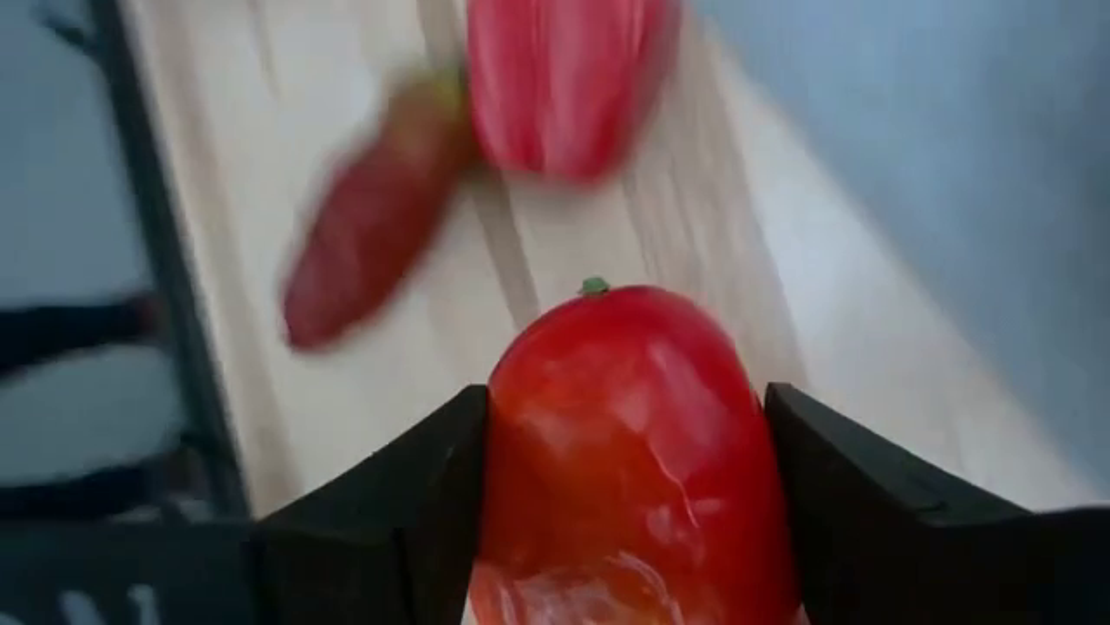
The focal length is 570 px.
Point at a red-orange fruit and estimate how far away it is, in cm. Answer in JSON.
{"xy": [626, 469], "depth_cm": 7.7}
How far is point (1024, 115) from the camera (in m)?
0.197
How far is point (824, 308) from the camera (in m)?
0.202
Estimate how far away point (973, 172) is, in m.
0.198
